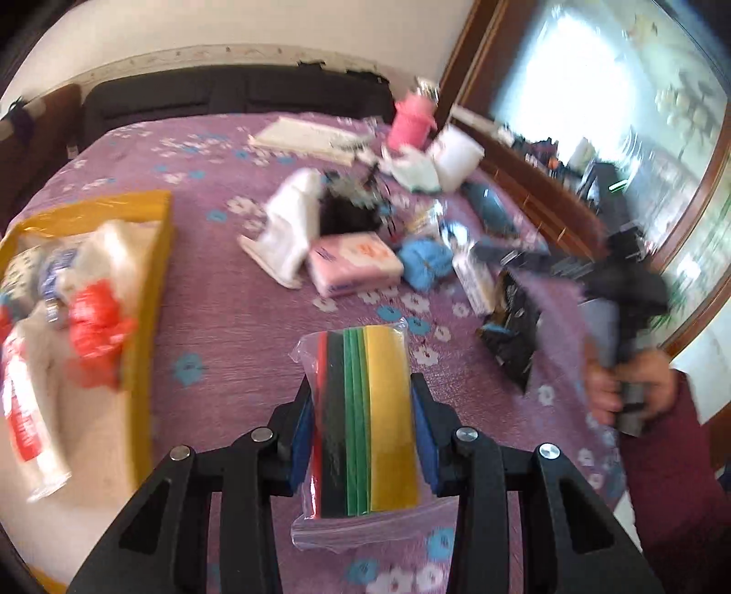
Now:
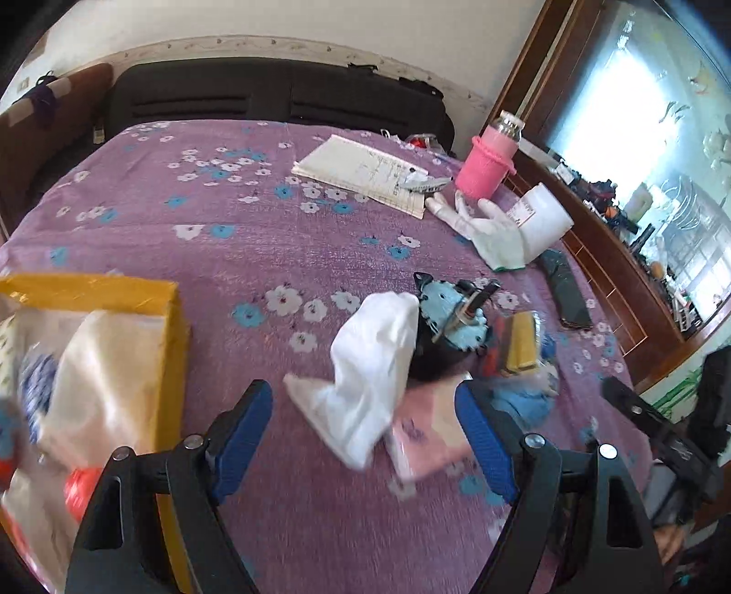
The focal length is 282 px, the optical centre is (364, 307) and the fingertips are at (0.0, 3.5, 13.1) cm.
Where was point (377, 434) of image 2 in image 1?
[298, 256]
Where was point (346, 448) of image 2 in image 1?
[278, 271]
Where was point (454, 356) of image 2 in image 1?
[357, 216]
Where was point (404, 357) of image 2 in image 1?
[310, 200]
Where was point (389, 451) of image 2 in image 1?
[311, 276]
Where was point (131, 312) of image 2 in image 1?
[134, 221]
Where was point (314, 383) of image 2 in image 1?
[258, 238]
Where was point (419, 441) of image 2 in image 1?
[329, 260]
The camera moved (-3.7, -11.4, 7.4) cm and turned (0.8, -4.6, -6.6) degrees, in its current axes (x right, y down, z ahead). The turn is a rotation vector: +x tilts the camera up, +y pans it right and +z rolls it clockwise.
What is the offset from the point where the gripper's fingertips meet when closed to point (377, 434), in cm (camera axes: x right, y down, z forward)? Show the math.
Match in image 1: (298, 256)
Lens distortion: small
With the camera's turn undone = (298, 256) rotated by (-0.8, 4.6, 6.6) degrees = (328, 255)
Disparity in y = 255 - 434 = -179 px
Pixels from centre = 255 - 307 = -52 px
Depth = (focal length * move down - pixels from centre * move ahead) / disparity = (282 * (-11.4) - (-52) * 7.4) / (-179) = (-3214.8 - (-384.8)) / (-179) = -2830 / (-179) = 15.8 cm
Right of the camera ≈ 0.8 cm
Down from the camera ≈ 7.7 cm
Offset = (right, down, depth) - fingertips = (0.8, 7.7, 15.8) - (0.0, 3.5, 13.1) = (0.8, 4.2, 2.7) cm
Between the fingers? no
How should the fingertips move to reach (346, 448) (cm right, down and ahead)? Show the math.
Match in image 1: (278, 271)
Lens distortion: too large to triangulate
Depth ≈ 15.0 cm
Right of the camera ≈ -1.0 cm
Down from the camera ≈ 8.3 cm
Offset = (right, down, depth) - fingertips = (-1.0, 8.3, 15.0) - (0.0, 3.5, 13.1) = (-1.0, 4.8, 1.9) cm
Between the fingers? no
